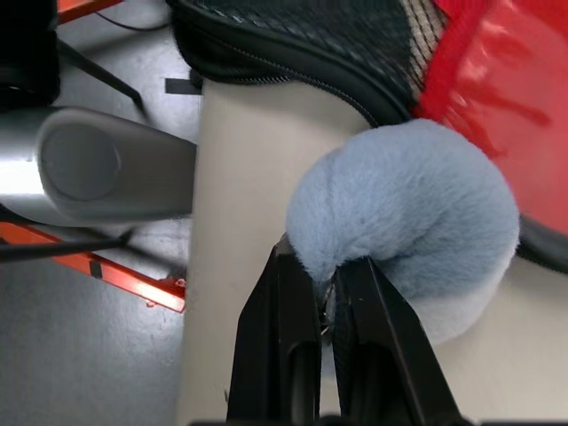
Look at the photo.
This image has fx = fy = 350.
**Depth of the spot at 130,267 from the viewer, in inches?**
~34.5 inches

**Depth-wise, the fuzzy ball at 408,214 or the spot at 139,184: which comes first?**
the fuzzy ball at 408,214

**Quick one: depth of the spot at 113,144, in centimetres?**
~26.4 centimetres

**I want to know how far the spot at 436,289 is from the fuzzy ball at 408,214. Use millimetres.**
~23 millimetres

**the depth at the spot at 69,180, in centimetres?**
~23.1 centimetres

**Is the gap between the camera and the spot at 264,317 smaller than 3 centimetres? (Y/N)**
N

